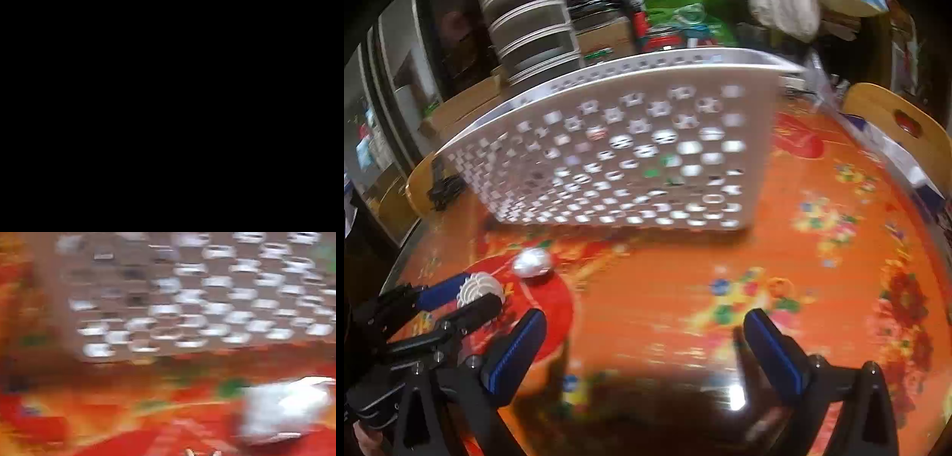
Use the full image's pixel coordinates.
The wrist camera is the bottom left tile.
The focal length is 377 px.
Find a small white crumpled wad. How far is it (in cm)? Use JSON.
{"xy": [286, 411], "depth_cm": 15.3}
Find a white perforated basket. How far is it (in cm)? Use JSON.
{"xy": [258, 252], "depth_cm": 14.8}
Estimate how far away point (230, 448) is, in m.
0.17
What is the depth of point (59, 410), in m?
0.18
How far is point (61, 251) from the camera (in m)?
0.14
